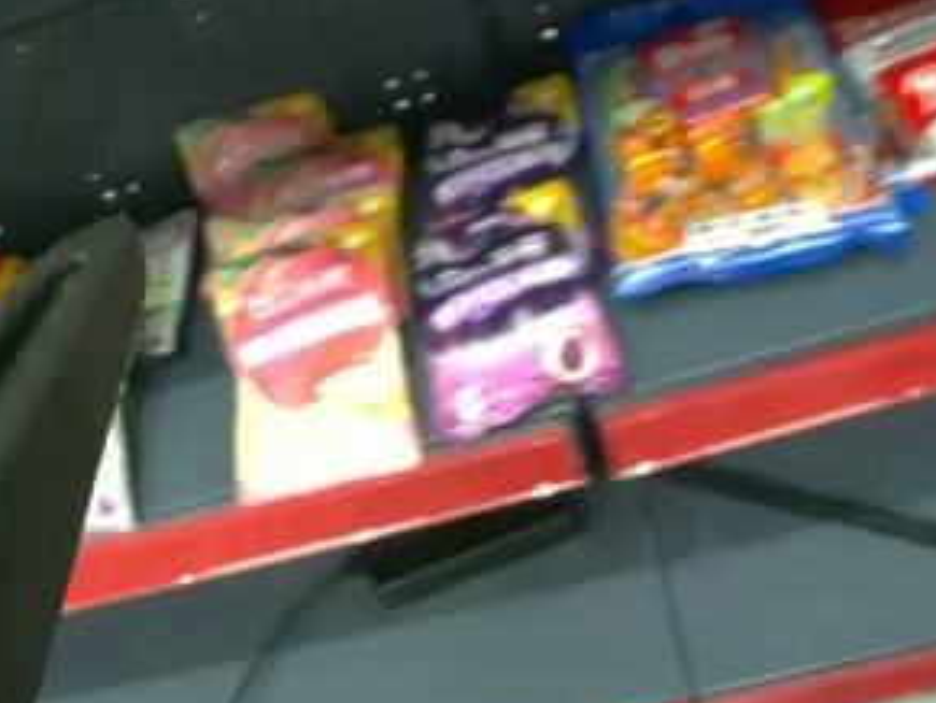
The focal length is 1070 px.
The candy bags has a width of twelve centimetres.
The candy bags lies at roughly sixty-two centimetres from the camera.
